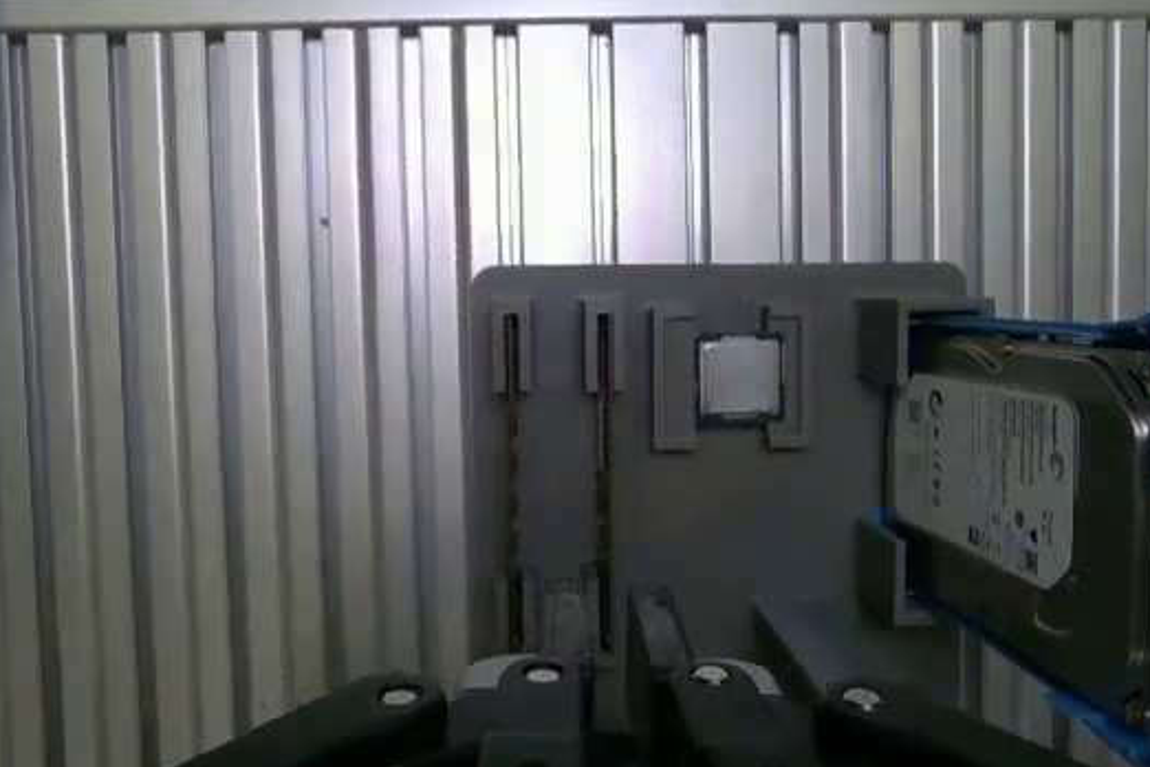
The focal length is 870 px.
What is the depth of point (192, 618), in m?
0.36
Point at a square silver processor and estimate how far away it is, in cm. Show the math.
Position in the image: (736, 364)
Endpoints: (740, 336), (740, 422)
Apparent span = 422 − 336 = 86 px
Physical span ≈ 3.5 cm
Depth = focal length × physical span ÷ apparent span = 870 × 3.5 ÷ 86 = 35.4 cm
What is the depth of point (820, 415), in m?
0.36
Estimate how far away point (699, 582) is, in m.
0.36
